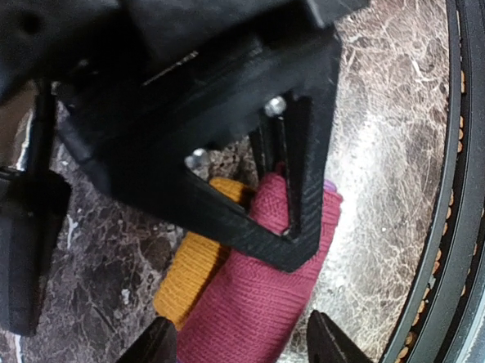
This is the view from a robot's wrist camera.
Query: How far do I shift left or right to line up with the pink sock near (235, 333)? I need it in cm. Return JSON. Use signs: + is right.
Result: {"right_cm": -0.2}
